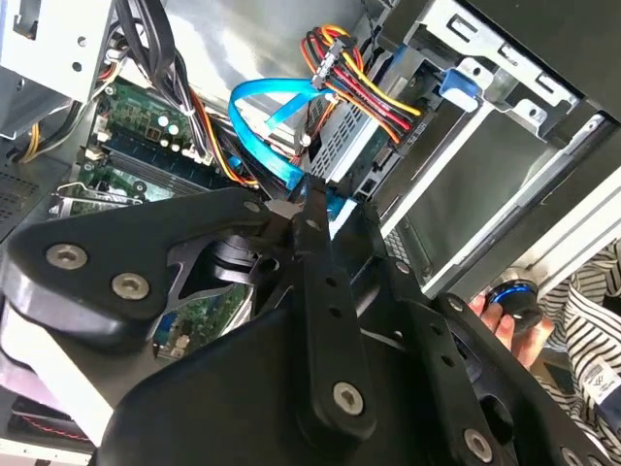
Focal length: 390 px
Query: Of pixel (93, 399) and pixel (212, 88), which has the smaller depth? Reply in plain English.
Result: In the comparison between pixel (93, 399) and pixel (212, 88), the closer to the camera is pixel (93, 399).
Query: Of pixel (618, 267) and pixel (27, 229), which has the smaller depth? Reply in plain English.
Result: In the comparison between pixel (618, 267) and pixel (27, 229), the closer to the camera is pixel (27, 229).
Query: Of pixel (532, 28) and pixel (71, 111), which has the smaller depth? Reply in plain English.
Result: In the comparison between pixel (532, 28) and pixel (71, 111), the closer to the camera is pixel (532, 28).
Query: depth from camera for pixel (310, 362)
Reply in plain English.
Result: The z-distance from the camera to pixel (310, 362) is 6.7cm.
